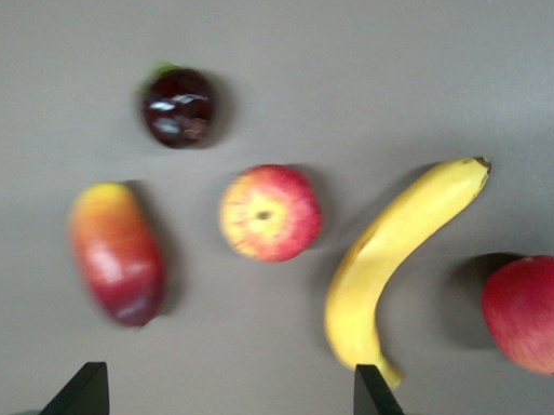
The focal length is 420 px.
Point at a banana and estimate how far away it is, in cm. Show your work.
Position in the image: (384, 276)
Edges: (350, 368), (437, 164)
Apparent size = sqrt((437 - 350)^2 + (368 - 164)^2) = 222 px
Physical size: about 17.0 cm
Distance = focal length * physical size / apparent size = 420 * 17.0 / 222 = 32.2 cm
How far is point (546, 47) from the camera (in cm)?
29.4
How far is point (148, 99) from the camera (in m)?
0.301
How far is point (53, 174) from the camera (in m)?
0.378
